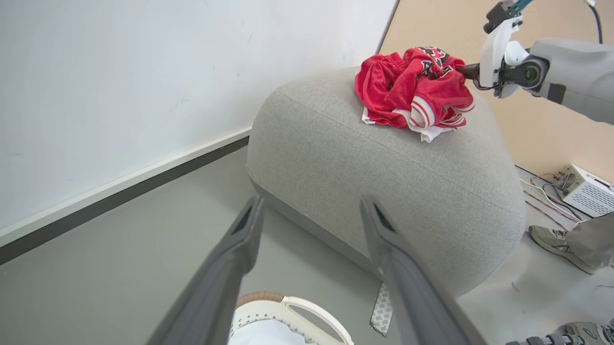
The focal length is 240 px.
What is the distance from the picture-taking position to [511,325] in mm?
592

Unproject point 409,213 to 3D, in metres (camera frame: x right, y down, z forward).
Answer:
(0.177, 0.051, 0.402)

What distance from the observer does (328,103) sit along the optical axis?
1.490ft

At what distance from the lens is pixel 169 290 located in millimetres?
439

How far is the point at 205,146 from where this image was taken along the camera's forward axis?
68.6 cm

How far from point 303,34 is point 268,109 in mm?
482

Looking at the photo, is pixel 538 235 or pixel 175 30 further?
pixel 538 235

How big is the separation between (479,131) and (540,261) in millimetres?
697

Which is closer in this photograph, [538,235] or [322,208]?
[322,208]

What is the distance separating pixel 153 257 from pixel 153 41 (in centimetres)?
42.7

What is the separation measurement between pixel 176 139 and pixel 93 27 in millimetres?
284

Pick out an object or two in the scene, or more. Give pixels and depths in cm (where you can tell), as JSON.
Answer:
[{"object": "dark baseboard", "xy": [120, 196], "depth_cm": 52.8}, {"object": "light-grey seat", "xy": [383, 162], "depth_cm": 40.6}, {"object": "clothing", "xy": [413, 90], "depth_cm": 40.3}, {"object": "white box", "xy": [585, 189]}]

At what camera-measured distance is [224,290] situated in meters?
0.068

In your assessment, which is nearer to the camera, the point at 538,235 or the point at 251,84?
the point at 251,84

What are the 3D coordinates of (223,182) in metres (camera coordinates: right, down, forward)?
(-0.249, -0.005, 0.694)

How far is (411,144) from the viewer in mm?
409

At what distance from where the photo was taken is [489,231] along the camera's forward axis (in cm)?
36.9

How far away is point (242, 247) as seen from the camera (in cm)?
8.1
